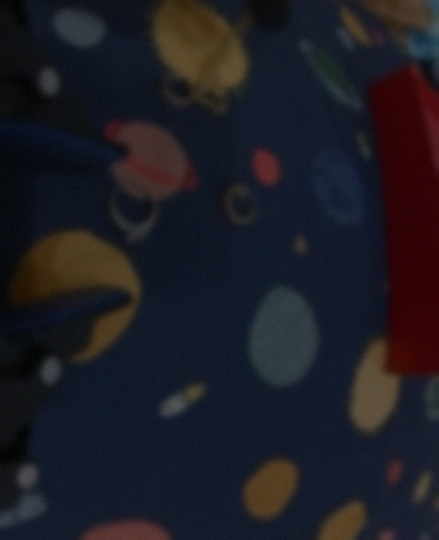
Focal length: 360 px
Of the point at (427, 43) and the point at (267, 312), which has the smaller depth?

point at (267, 312)

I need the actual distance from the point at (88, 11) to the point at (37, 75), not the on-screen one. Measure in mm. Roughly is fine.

103

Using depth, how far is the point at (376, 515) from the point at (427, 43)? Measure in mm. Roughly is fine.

578

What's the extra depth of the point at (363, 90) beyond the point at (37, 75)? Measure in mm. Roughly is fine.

205

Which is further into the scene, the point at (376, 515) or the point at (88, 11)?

point at (376, 515)

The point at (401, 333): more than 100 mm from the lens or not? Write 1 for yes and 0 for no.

1

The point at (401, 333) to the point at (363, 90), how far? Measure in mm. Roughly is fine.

203

